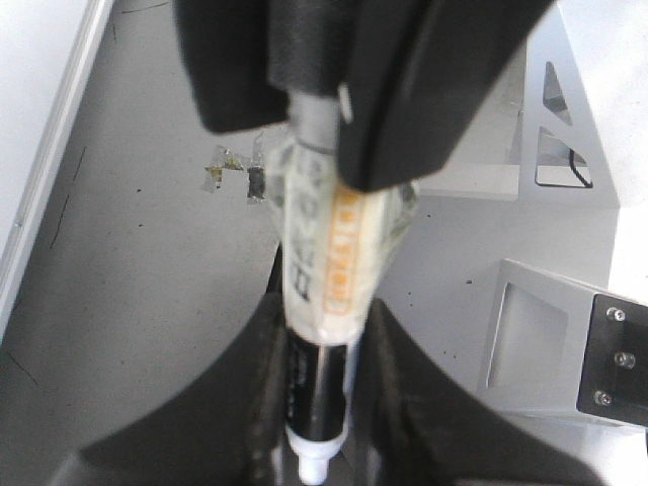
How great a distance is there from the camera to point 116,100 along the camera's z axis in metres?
0.958

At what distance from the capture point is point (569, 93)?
1.268 feet

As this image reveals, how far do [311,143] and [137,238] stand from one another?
926 millimetres

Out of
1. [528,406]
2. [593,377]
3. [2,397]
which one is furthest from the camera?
[2,397]

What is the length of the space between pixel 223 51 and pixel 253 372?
52 mm

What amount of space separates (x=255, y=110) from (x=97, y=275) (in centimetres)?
92.8

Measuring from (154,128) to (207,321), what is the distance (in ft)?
1.263

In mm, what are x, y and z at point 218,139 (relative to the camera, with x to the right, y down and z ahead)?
(-212, -161, 988)

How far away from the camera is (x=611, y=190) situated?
430 millimetres

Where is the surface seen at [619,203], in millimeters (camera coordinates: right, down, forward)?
(254, -15, 433)

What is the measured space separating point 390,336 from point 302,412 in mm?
27

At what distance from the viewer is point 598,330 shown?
295 millimetres

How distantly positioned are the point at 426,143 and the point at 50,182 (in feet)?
1.094

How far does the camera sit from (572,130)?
412mm

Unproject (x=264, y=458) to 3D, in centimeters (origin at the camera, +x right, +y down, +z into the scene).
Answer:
(-0.8, 3.3, 6.9)

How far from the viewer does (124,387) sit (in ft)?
2.915

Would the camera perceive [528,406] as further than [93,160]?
No

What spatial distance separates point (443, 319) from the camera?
1.897ft

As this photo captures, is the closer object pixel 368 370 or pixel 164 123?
pixel 368 370

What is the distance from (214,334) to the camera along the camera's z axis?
3.057ft

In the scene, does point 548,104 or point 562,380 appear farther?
point 548,104

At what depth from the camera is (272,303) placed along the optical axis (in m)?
0.112

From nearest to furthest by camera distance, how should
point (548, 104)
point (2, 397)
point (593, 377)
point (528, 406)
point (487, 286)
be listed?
point (593, 377) → point (528, 406) → point (548, 104) → point (487, 286) → point (2, 397)
